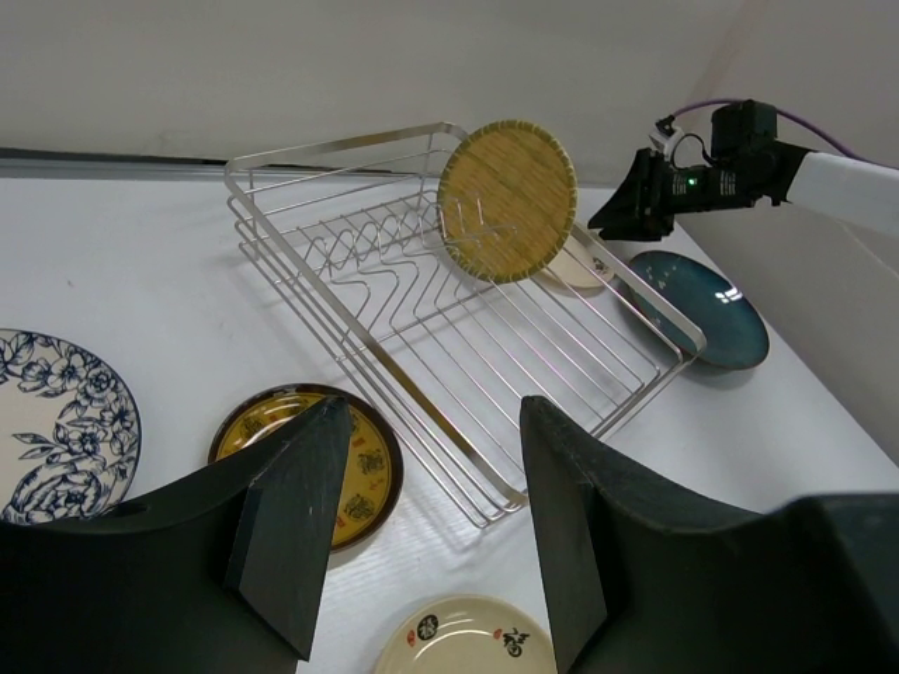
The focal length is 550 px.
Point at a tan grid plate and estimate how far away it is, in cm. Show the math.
Pixel: (510, 164)
Edges: (495, 123), (521, 278)
Apparent size = sqrt((521 - 495)^2 + (278 - 123)^2) = 157 px
Physical size ≈ 17.4 cm
Depth = focal length * physical size / apparent size = 550 * 17.4 / 157 = 61.0 cm
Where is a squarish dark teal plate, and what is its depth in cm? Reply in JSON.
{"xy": [707, 298], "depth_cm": 78.0}
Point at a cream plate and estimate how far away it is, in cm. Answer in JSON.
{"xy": [467, 632], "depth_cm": 39.8}
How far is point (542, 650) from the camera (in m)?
0.403
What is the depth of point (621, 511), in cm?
6.7
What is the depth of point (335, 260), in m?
0.617
